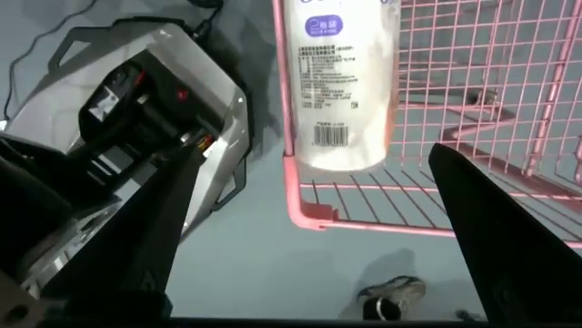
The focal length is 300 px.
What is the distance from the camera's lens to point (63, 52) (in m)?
0.828

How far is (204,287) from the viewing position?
138.9cm

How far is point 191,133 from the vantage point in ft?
2.833

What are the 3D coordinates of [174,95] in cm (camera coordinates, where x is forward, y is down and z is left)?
(76.7, -17.8, 30.1)

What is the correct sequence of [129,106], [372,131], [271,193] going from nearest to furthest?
[372,131] < [129,106] < [271,193]

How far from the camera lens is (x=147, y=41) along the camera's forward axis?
711mm

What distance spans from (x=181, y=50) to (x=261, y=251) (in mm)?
830

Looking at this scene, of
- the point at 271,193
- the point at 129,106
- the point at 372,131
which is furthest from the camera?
the point at 271,193

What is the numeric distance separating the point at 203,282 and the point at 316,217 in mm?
1265

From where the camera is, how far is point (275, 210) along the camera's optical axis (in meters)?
1.130

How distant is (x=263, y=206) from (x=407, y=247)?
572 millimetres

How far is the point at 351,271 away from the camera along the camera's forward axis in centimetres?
122.9

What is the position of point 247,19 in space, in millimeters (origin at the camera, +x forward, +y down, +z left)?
(842, -410, 122)

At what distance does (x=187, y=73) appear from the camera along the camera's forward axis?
0.737m

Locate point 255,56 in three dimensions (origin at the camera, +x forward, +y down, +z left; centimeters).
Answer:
(88.4, -31.9, 10.4)

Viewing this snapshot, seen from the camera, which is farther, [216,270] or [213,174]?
[216,270]

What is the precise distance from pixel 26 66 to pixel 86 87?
405 millimetres

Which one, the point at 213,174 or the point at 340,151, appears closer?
the point at 340,151

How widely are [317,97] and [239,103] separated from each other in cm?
56.3

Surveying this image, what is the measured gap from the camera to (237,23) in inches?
33.47

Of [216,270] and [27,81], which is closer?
[27,81]

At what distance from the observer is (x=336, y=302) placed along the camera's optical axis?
133.0 cm

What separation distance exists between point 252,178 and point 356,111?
87.1 centimetres
